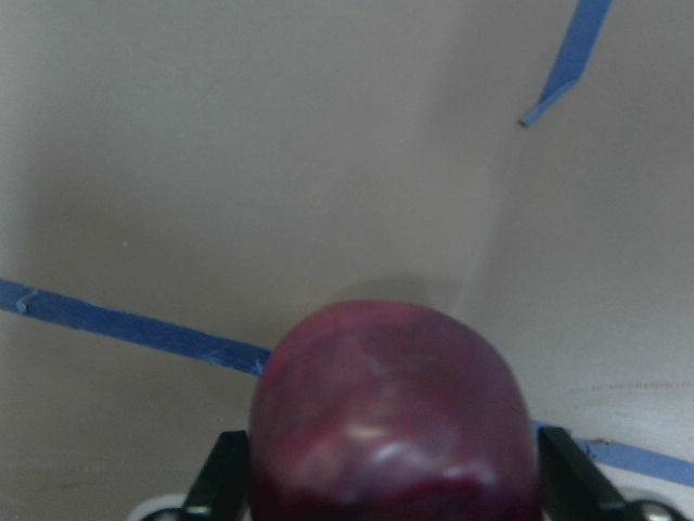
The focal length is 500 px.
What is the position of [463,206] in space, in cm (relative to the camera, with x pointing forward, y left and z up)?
(16.2, -3.7, 1.8)

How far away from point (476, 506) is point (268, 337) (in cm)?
8.1

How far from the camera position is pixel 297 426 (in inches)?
5.36

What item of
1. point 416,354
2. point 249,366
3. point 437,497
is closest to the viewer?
point 437,497

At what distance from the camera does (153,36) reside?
0.14 metres

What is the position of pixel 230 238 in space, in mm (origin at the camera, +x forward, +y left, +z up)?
(158, 38, 8)

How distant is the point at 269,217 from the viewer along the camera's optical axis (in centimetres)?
15.8

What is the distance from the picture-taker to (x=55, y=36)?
0.14 meters

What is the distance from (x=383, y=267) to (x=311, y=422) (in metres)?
0.06

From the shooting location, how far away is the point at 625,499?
110 mm

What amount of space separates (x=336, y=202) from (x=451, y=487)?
0.286 feet

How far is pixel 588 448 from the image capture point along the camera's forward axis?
18.6 cm

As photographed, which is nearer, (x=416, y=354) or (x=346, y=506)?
(x=346, y=506)

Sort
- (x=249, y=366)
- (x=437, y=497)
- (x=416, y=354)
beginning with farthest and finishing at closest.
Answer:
1. (x=249, y=366)
2. (x=416, y=354)
3. (x=437, y=497)

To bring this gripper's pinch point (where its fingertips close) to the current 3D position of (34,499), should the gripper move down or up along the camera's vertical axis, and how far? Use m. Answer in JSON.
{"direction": "down", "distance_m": 0.025}

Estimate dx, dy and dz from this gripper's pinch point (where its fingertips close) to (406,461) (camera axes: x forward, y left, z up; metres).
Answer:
(-0.035, -0.002, 0.008)

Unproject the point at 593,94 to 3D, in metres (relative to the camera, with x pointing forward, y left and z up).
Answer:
(0.157, -0.076, 0.052)

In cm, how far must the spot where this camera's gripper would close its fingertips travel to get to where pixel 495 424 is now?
3.6

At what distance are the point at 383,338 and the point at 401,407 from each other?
0.083 ft

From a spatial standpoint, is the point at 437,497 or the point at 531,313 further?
the point at 531,313

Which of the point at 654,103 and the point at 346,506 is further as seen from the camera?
the point at 654,103

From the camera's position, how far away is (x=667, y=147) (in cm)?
16.2

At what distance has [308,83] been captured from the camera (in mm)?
150

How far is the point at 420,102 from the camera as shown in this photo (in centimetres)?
15.3

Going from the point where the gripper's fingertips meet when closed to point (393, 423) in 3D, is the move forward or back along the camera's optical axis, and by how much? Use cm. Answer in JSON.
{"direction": "back", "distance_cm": 3.1}

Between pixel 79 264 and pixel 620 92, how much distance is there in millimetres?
177
